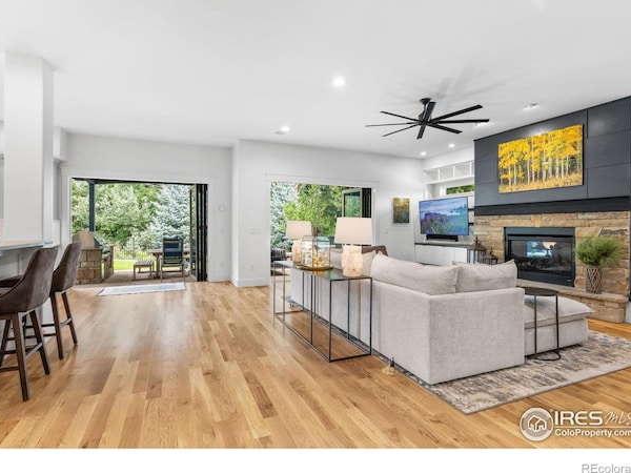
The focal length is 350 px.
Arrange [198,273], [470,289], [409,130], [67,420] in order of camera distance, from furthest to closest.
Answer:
[198,273] → [409,130] → [470,289] → [67,420]

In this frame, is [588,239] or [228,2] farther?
[588,239]

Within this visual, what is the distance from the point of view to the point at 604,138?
461 cm

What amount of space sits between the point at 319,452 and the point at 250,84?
12.3 feet

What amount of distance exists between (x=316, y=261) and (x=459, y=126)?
3.84m

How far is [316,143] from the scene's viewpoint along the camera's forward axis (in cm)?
688

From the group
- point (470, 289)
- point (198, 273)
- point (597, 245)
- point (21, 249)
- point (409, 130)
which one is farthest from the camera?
point (198, 273)

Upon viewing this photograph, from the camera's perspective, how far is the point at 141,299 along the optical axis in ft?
17.3

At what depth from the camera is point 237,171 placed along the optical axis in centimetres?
658

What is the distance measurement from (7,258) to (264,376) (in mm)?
2439

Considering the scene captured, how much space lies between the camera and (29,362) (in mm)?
2848

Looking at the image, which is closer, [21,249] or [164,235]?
[21,249]

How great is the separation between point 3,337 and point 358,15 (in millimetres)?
3672

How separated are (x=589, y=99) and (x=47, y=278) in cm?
610

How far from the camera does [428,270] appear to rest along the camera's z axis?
2.53 m

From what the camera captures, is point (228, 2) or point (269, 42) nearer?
point (228, 2)

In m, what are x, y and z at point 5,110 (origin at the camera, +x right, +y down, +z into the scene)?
(-2.91, -1.18, 3.26)

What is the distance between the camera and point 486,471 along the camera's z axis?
1557mm

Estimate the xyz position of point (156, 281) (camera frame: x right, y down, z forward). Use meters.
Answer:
(-3.28, 0.92, 7.16)

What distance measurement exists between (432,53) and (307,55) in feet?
3.89

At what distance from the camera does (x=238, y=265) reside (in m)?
6.51

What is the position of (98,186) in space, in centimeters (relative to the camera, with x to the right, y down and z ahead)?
(-786, -181, 1258)

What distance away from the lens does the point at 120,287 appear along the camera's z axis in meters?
6.23
